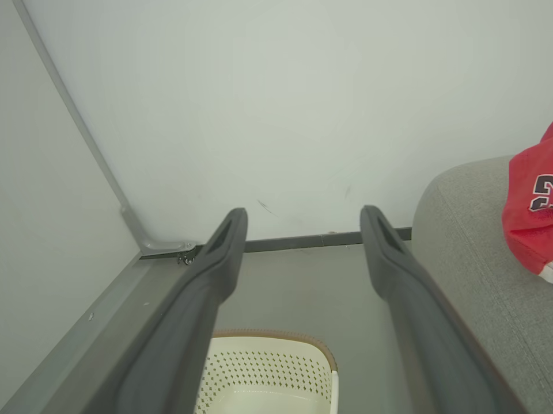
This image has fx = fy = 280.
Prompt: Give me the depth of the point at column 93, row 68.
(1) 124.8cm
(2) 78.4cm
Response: (2) 78.4cm

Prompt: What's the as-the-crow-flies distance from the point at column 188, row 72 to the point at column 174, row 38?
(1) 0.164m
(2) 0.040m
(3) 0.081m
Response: (3) 0.081m

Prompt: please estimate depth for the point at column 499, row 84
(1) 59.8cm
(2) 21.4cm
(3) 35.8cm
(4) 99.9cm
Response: (1) 59.8cm

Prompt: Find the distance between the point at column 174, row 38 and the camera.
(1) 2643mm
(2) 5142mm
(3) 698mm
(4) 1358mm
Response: (3) 698mm

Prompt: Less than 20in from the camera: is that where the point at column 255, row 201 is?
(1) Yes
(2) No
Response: (2) No

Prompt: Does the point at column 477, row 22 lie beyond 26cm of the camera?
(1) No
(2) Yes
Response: (2) Yes

